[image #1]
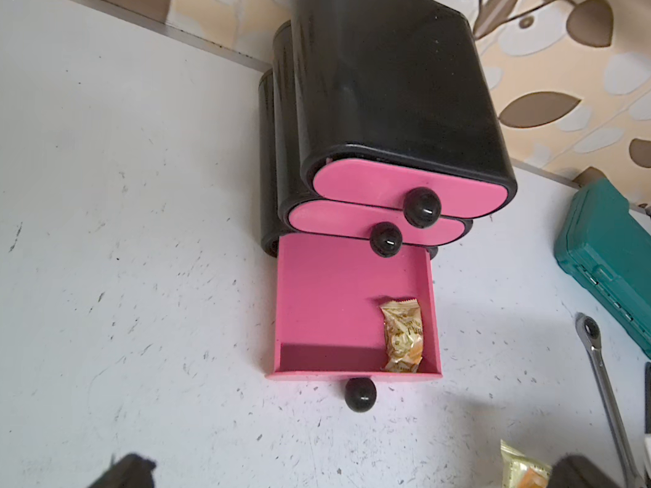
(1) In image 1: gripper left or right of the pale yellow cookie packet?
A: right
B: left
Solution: B
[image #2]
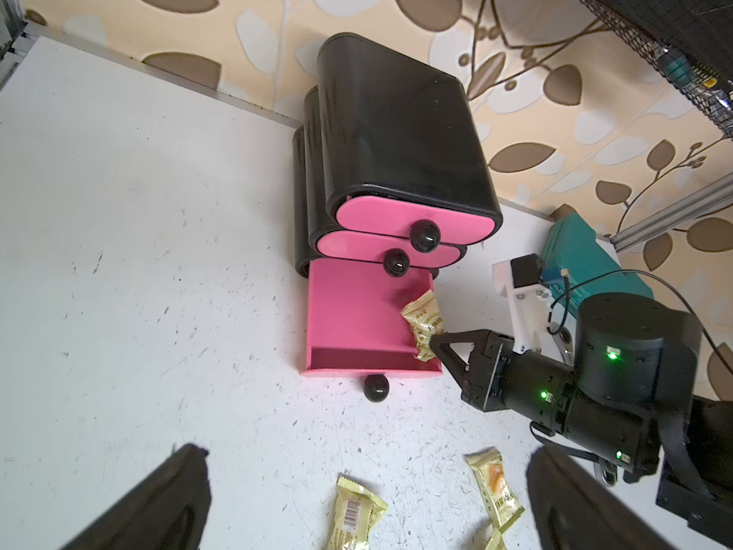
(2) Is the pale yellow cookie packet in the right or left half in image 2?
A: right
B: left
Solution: A
